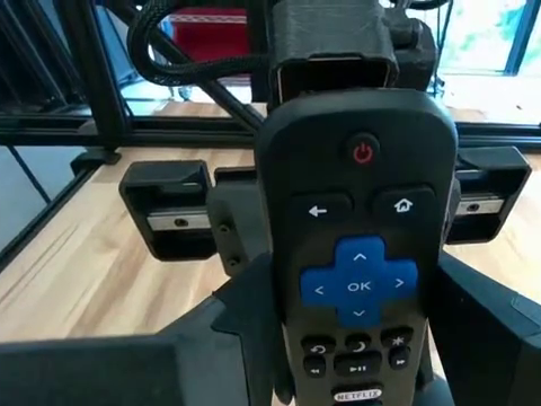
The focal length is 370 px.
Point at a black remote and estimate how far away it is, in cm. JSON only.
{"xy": [356, 146], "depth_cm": 7.2}
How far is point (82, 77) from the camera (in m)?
0.478
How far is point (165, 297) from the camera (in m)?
0.323
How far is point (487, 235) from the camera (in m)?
0.199
